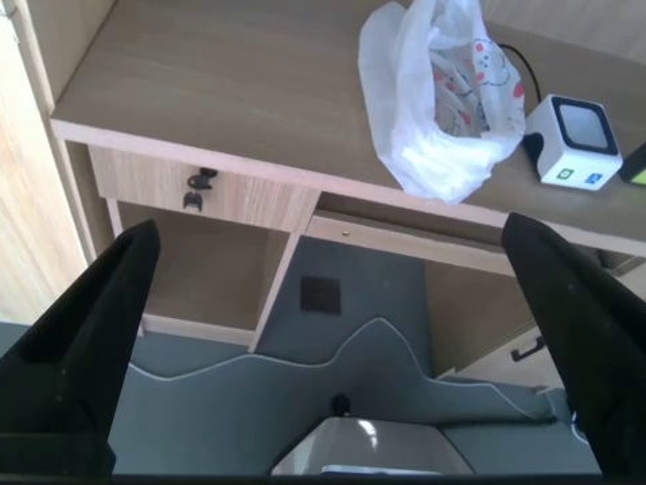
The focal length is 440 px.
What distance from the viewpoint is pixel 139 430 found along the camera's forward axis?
914mm

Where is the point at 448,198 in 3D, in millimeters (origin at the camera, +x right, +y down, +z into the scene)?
(140, -48, 510)

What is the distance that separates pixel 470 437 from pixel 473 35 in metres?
0.90

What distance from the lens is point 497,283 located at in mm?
989

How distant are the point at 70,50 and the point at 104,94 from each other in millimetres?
59

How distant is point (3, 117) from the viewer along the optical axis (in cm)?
46.1

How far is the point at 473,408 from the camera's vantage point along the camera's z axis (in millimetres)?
1131

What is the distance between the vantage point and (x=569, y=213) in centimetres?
60.1

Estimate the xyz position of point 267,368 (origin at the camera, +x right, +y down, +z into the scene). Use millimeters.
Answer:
(-136, 304, 1052)

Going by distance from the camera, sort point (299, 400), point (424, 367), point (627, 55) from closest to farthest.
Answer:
point (627, 55) < point (299, 400) < point (424, 367)

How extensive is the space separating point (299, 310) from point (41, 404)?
1.09m

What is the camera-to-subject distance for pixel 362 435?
2.664ft

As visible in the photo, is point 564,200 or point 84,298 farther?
point 564,200

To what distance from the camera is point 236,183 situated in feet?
1.78

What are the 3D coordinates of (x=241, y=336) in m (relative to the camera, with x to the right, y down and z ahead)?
(-0.188, 0.215, 0.998)

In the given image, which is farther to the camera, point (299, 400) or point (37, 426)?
point (299, 400)

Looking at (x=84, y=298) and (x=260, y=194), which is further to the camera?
(x=260, y=194)

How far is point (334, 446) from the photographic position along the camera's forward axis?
780mm

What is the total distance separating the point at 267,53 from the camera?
0.61 metres

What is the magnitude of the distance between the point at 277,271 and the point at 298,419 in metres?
0.44

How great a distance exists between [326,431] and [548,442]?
659 mm

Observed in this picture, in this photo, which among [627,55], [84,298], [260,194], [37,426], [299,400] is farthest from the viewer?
[299,400]

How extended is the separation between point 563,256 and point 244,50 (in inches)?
23.00
